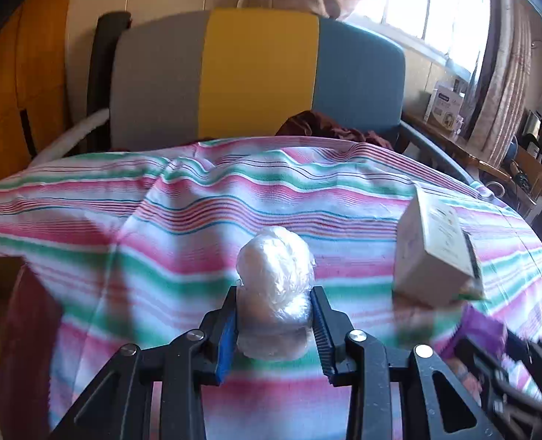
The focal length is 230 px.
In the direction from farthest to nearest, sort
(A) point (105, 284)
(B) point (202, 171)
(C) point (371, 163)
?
(C) point (371, 163)
(B) point (202, 171)
(A) point (105, 284)

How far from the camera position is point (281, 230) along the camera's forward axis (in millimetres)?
111

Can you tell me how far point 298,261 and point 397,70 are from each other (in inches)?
36.61

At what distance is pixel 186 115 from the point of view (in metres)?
0.681

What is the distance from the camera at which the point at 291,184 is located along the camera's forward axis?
9.38 inches

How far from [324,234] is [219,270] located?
3.79 inches

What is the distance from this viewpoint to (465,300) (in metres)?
0.152

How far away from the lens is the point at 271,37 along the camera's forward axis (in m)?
0.568

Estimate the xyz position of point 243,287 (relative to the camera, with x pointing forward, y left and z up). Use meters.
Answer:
(0.103, 0.013, -0.032)

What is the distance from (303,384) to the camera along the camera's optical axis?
3.83 inches

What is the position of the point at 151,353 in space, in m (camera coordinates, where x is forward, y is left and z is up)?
(0.063, 0.043, -0.047)

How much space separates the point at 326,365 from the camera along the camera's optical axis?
6.5 cm

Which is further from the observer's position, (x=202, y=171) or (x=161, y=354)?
(x=202, y=171)

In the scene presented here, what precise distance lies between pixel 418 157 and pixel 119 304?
1362 millimetres

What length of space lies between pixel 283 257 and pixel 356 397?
66mm

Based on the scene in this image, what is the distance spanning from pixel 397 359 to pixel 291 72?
0.784 m

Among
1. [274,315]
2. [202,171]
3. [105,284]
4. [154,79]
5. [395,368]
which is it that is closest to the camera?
[395,368]

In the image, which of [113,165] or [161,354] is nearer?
[161,354]

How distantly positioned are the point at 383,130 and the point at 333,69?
11.71 inches

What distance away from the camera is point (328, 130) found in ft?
1.570

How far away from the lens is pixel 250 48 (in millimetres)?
584

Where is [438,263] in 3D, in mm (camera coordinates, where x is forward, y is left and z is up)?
(125, -117, -29)

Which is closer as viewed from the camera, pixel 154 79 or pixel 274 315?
pixel 274 315
